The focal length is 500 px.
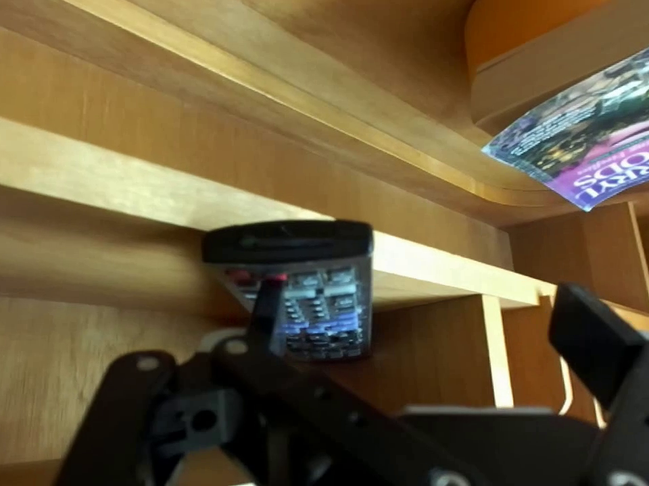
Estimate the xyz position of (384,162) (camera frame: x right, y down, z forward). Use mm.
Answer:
(53, -71, 437)

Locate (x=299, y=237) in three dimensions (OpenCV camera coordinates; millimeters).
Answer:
(-7, -2, 132)

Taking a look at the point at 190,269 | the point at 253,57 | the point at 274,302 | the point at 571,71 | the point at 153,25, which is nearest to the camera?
the point at 274,302

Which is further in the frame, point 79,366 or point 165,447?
point 79,366

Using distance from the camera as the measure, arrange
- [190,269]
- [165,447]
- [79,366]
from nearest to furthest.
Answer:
1. [165,447]
2. [190,269]
3. [79,366]

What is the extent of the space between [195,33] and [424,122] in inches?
7.70

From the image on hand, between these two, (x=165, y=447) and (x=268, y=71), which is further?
(x=268, y=71)

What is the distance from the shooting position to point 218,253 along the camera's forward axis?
0.432 ft

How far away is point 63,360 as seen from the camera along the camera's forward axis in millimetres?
246

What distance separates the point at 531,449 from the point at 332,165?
352mm

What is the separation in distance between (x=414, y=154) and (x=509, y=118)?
0.669 ft

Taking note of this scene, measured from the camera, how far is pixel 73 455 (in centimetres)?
8.2

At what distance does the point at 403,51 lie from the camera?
0.32m

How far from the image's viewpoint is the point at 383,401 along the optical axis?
0.30 meters

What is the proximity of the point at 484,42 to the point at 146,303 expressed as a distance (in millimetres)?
231

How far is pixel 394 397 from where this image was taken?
0.30 m

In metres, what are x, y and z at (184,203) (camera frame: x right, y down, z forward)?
(-0.043, -0.012, 0.152)

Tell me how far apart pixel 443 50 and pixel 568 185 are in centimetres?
12.1

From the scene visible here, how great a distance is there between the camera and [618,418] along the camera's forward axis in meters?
0.09

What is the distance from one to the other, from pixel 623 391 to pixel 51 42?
0.31 metres

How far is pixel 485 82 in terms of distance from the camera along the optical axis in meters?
0.25

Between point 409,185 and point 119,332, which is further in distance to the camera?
point 409,185

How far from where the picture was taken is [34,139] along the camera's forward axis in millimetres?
125
